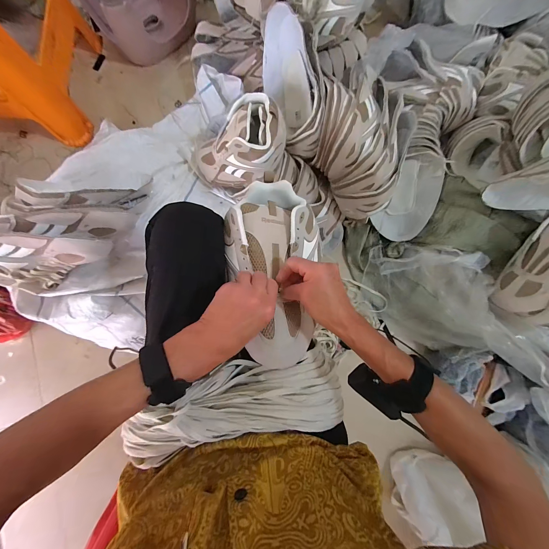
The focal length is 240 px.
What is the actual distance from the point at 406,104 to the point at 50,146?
37.77 inches

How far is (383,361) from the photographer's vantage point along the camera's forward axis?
0.864 feet

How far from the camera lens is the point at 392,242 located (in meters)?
0.701

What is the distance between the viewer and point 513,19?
0.586 metres

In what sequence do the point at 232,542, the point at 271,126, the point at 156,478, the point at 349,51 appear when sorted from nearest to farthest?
the point at 232,542, the point at 156,478, the point at 271,126, the point at 349,51

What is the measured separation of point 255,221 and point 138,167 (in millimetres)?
474

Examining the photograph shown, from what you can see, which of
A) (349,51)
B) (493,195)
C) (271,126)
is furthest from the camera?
(349,51)

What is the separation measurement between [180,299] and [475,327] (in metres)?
0.661

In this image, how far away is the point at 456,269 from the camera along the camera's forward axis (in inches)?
23.70

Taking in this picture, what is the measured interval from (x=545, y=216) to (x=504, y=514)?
23.70 inches

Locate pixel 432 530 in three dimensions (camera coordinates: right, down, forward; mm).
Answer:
(380, 614, 580)

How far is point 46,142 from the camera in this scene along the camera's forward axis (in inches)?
26.45

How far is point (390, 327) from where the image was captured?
0.748 m

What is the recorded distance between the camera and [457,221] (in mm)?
610

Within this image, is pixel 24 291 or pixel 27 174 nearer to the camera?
pixel 24 291

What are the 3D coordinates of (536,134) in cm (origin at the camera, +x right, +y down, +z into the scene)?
(57.4, -30.6, 53.0)

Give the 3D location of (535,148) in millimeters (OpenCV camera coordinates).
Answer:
(573, -276, 531)

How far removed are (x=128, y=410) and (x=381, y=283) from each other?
2.206 feet

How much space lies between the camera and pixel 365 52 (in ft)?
1.997

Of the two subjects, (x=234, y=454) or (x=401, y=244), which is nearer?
(x=234, y=454)

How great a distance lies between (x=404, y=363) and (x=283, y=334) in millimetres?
142

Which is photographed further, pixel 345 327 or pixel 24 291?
pixel 24 291

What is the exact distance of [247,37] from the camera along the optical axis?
2.130 feet
